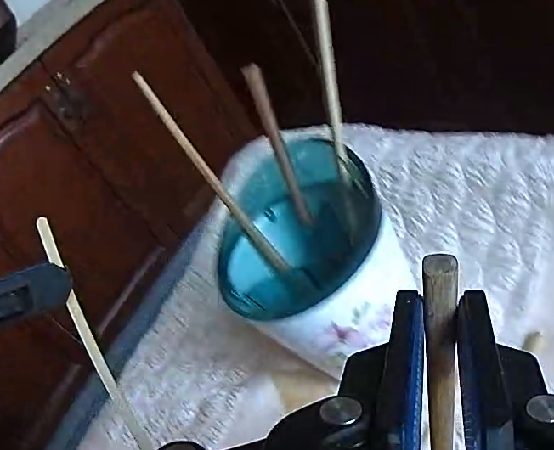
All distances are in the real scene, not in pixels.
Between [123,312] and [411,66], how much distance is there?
3.271 feet

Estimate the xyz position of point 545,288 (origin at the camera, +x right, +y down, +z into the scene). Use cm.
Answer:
(18.0, 4.6, 32.2)

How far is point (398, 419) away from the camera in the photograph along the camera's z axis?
0.079m

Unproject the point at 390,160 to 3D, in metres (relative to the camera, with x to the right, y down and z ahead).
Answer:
(0.097, -0.056, 0.443)

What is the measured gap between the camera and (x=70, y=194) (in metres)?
1.283

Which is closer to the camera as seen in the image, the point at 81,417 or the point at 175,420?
the point at 175,420

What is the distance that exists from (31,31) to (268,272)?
129.1 cm

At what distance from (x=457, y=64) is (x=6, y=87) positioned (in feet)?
3.421

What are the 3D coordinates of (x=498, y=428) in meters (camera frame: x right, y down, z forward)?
(0.033, 0.033, 0.074)

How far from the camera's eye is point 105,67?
4.200 feet

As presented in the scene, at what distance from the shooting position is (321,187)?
0.362 metres

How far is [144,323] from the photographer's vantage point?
147.3cm

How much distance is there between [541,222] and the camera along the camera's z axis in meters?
0.338

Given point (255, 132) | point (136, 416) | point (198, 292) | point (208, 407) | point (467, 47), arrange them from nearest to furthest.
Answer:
point (208, 407) → point (136, 416) → point (198, 292) → point (467, 47) → point (255, 132)

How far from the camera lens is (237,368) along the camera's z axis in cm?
44.6

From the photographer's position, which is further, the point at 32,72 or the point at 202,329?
the point at 32,72

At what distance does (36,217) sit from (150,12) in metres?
0.613

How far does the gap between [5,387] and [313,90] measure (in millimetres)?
1144

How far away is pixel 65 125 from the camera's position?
1.238 metres

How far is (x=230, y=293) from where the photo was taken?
13.33 inches

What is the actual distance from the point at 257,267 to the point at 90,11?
1.125 meters

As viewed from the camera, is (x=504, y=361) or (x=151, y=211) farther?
(x=151, y=211)

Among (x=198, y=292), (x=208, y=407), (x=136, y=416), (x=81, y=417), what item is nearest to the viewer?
(x=208, y=407)
